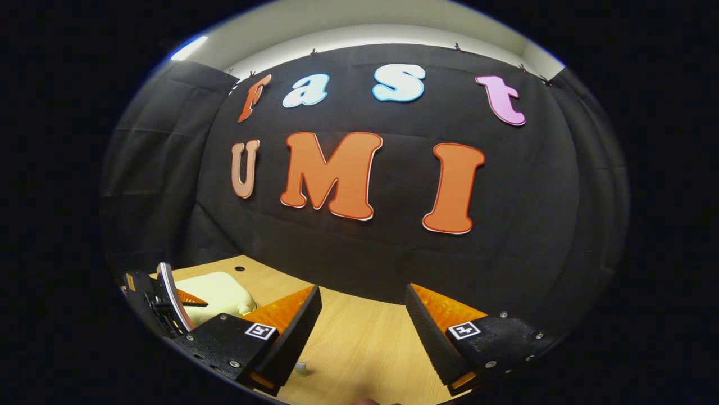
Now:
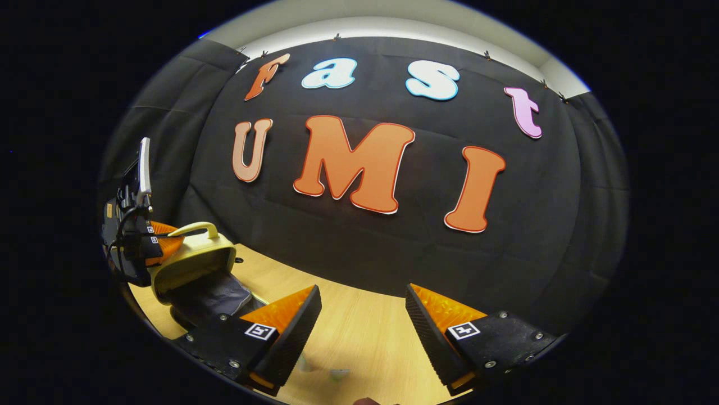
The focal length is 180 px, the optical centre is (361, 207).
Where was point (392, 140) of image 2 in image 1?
[362, 148]
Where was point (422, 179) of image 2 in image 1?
[395, 183]
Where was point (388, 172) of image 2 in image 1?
[360, 180]
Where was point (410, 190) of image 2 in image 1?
[384, 195]
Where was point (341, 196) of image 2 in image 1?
[321, 205]
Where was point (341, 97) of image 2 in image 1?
[316, 112]
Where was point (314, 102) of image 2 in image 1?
[294, 120]
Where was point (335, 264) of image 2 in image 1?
[325, 271]
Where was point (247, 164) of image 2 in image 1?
[243, 182]
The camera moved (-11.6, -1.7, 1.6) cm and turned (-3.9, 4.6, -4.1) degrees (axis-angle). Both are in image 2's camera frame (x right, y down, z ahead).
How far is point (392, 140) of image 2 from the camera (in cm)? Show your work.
Match in image 1: (362, 148)
Lens distortion: too large to triangulate
Depth by eye: about 50.6 cm
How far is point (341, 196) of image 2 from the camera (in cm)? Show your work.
Match in image 1: (321, 205)
Lens distortion: small
Without the rotation = (321, 205) rotated by (3.9, -4.6, 4.1) degrees = (306, 189)
Shift in x = 306 - 341 = -35 px
Pixels from centre = 306 - 361 = -55 px
Depth = (focal length * move right - pixels from centre * move ahead) / shift = (180 * (-11.6) - (-55) * 1.6) / (-35) = (-2088 - (-88)) / (-35) = -2000 / (-35) = 57.1 cm
